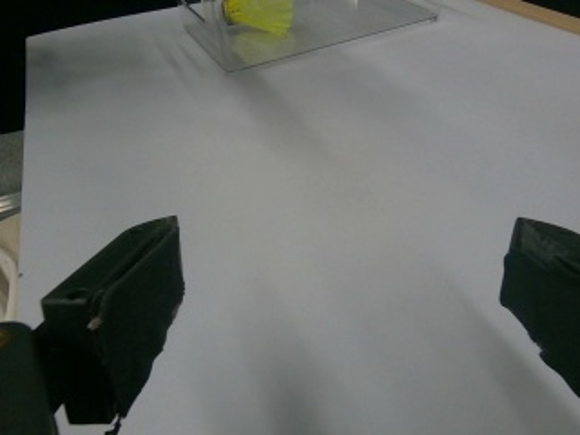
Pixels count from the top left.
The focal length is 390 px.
**Question:** Estimate how far pixel <309, 241> lies from pixel <138, 408> in the physical scene. Answer in centimeters.
**Answer:** 11.1 centimetres

**Question:** Tell me the distance from the camera to pixel <138, 408>. Answer in centimeters.
**Answer:** 16.1 centimetres

**Question:** Of pixel <309, 241> and pixel <55, 109>, which one is farther from the camera?
**Answer:** Pixel <55, 109>

**Question:** How much distance separates the camera from pixel <205, 64> (centimeters)?
**Answer:** 38.9 centimetres

